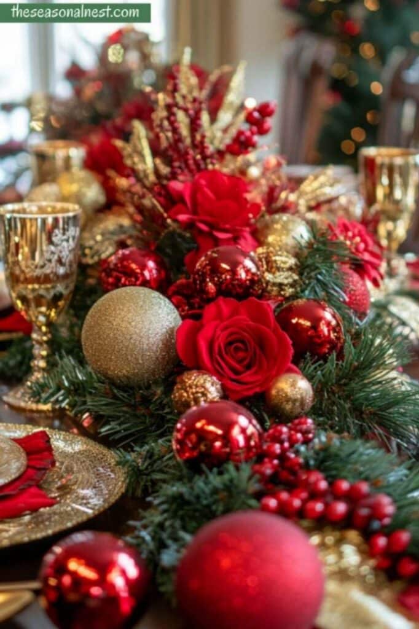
* **viewer distance to the gold glitter ornament ball seen at (131, 336):** 1.29 m.
* **nearest pick (the gold goblet seen at (55, 159), the red berry cluster seen at (327, 496)):** The red berry cluster.
* **farthest of the red rose seen at (236, 344) and the red velvet ball ornament seen at (216, 434):** The red rose.
* **direct distance the red berry cluster seen at (327, 496)–the red rose seen at (236, 344):** 0.26 m.
* **camera depth of the spot at pixel (226, 285):** 1.33 m.
